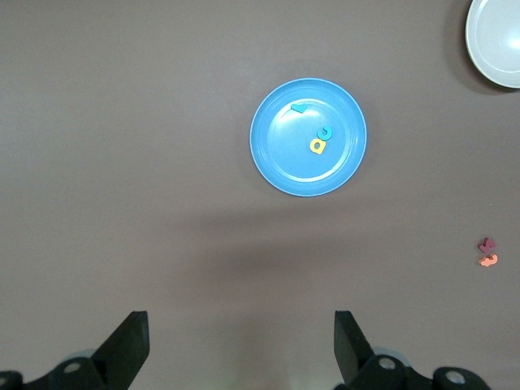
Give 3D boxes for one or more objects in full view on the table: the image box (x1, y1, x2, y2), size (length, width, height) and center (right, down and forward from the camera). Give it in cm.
- blue plate: [250, 78, 366, 197], [19.3, 19.2, 1.9], [8.1, -9.7, 54.4] cm

